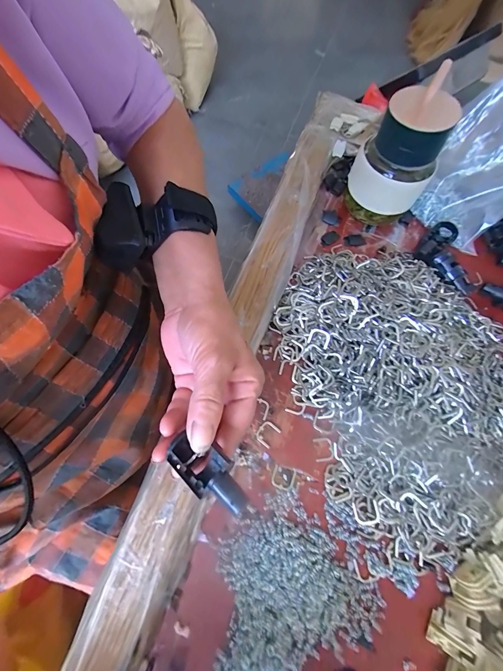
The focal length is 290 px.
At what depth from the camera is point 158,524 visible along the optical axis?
0.208 meters

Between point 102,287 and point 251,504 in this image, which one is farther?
point 102,287

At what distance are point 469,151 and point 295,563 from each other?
0.448 metres

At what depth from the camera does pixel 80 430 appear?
26.4 centimetres

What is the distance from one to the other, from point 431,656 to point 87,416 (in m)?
0.318

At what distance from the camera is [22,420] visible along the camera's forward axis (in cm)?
23.0

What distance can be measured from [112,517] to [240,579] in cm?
16.5

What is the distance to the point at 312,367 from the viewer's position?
0.269 m

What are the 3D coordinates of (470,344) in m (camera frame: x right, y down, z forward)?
(0.195, 0.008, 0.259)

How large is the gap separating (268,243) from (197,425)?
20.6 cm

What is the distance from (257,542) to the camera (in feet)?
0.710

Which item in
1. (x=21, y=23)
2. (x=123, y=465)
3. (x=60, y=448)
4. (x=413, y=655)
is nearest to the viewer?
(x=21, y=23)

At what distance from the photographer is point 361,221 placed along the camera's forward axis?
341 millimetres

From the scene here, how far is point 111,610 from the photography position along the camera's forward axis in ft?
0.619

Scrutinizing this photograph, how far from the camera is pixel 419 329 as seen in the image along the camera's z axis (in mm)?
241

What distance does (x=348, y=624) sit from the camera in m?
0.203

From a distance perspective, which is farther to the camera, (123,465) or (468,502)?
(123,465)

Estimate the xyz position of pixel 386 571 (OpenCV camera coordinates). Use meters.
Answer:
(0.100, 0.175, 0.217)

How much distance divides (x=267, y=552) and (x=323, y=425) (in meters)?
0.103

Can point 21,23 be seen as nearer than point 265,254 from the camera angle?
Yes

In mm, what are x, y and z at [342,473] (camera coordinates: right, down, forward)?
(74, 113, 239)

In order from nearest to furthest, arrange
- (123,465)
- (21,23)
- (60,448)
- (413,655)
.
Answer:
(21,23) → (413,655) → (60,448) → (123,465)

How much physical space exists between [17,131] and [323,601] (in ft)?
1.076
